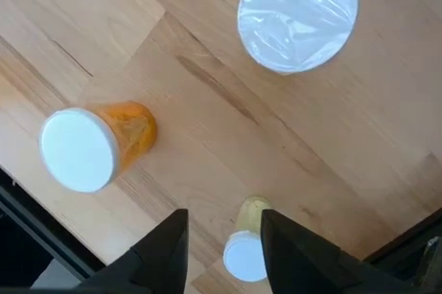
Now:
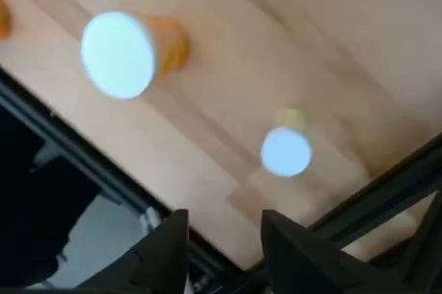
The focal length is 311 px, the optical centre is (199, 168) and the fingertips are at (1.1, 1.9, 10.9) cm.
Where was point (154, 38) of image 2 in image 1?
[116, 136]
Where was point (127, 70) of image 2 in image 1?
[86, 167]
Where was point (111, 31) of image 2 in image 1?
[72, 127]
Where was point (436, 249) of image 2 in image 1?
out of view
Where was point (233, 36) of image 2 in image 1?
[201, 125]
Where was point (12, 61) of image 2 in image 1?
out of view
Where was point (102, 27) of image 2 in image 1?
[62, 122]
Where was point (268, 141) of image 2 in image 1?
[230, 245]
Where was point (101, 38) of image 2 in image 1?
[60, 134]
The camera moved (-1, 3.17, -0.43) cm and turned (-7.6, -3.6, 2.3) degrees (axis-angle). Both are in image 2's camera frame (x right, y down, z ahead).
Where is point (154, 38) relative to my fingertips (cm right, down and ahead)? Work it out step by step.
Same point in image 1: (116, 136)
Lens distortion: small
Corrected for the turn = (116, 136) rotated by (7.6, 3.6, -2.3) degrees = (133, 97)
Parallax in y = 97 - 38 = 59 px
Pixels from centre = 97 - 168 = -71 px
Depth = (focal length * move down - pixels from centre * move ahead) / parallax = (311 * 3.17 - (-71) * (-0.43)) / 59 = (985.87 - 30.53) / 59 = 955.34 / 59 = 16.2 cm
Right of the camera = (x - centre x) * depth / focal length = (154 - 199) * 16.2 / 311 = -2.3 cm
Down from the camera = (y - centre y) * depth / focal length = (38 - 168) * 16.2 / 311 = -6.8 cm
Offset = (right, down, depth) - fingertips = (-2.3, -6.8, 16.2) - (1.1, 1.9, 10.9) = (-3.4, -8.7, 5.3) cm
If I closed now, would that point be between the fingertips? no
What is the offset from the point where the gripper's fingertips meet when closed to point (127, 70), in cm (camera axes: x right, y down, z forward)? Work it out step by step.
Same point in image 1: (86, 167)
Lens distortion: small
Corrected for the turn = (86, 167) rotated by (7.6, 3.6, -2.3) degrees = (106, 130)
Parallax in y = 130 - 70 = 60 px
Pixels from centre = 130 - 168 = -38 px
Depth = (focal length * move down - pixels from centre * move ahead) / parallax = (311 * 3.17 - (-38) * (-0.43)) / 60 = (985.87 - 16.34) / 60 = 969.53 / 60 = 16.2 cm
Right of the camera = (x - centre x) * depth / focal length = (127 - 199) * 16.2 / 311 = -3.8 cm
Down from the camera = (y - centre y) * depth / focal length = (70 - 168) * 16.2 / 311 = -5.1 cm
Offset = (right, down, depth) - fingertips = (-3.8, -5.1, 16.2) - (1.1, 1.9, 10.9) = (-4.9, -7.0, 5.3) cm
If I closed now, would that point be between the fingertips? no
